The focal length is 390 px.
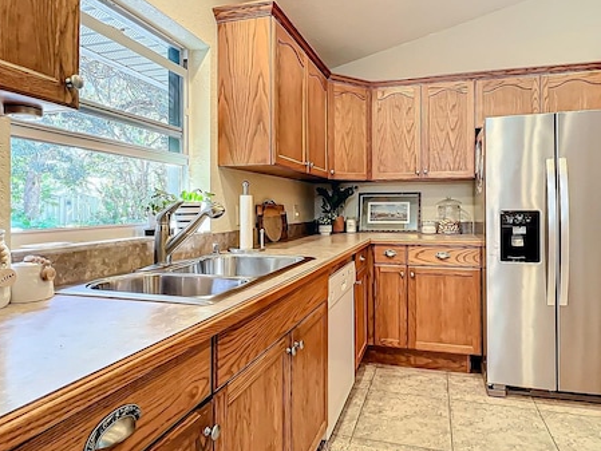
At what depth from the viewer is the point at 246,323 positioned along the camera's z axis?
107 centimetres

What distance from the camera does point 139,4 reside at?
170cm

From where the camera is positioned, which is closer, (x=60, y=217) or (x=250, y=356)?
(x=250, y=356)

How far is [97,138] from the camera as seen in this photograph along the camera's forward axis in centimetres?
162

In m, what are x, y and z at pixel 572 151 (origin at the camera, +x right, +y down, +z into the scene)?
(1.57, -0.42, 2.08)

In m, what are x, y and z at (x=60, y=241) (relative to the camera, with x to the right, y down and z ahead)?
(-0.82, 0.05, 1.48)

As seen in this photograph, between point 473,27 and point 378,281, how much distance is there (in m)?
2.34

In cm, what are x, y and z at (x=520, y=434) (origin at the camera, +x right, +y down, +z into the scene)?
(112, 106, 193)

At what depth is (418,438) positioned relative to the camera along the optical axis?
6.37ft

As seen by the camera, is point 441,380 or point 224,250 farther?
point 441,380

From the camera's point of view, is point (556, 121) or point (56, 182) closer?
point (56, 182)

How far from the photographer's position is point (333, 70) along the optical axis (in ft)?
12.1

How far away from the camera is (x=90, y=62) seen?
1.62m

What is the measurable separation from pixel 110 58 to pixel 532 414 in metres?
2.77

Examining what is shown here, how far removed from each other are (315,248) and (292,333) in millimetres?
947

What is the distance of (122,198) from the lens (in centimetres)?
179

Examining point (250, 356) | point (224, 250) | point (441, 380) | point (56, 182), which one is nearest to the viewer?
point (250, 356)

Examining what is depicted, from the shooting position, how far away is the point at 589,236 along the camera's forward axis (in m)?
2.08

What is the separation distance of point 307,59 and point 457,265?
1749 millimetres

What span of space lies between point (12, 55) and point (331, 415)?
176cm

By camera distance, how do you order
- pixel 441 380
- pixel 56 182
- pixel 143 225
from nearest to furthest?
pixel 56 182, pixel 143 225, pixel 441 380

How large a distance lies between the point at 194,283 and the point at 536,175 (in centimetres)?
195

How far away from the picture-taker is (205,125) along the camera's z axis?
2111 mm
